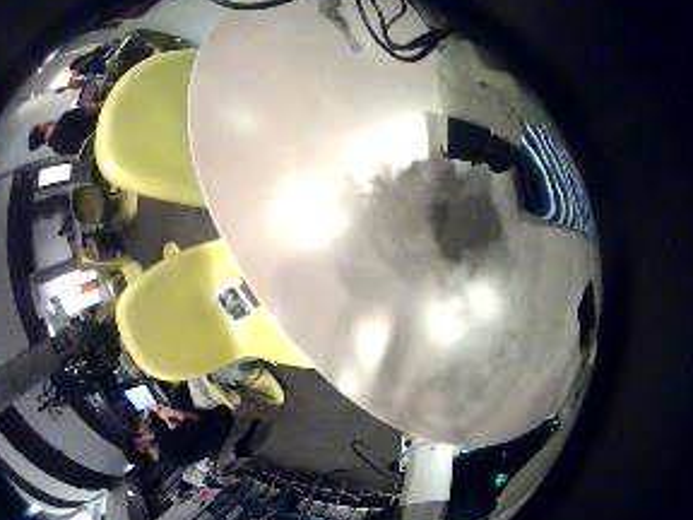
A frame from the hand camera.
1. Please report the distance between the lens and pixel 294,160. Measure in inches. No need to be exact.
I'd estimate 5 in.
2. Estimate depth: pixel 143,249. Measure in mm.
1256 mm.
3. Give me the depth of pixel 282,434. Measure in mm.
The depth is 1356 mm.
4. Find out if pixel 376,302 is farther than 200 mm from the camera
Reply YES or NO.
NO
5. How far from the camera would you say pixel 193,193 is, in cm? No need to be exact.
Somewhere near 24 cm.
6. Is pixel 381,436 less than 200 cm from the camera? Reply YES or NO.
YES
